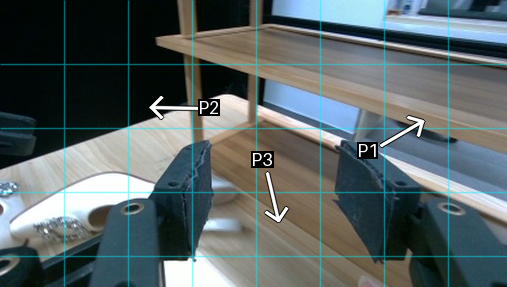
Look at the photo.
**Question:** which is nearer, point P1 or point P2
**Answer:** Point P1.

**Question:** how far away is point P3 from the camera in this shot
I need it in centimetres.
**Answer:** 31.0 centimeters.

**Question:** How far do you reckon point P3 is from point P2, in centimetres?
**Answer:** 83.4 centimeters.

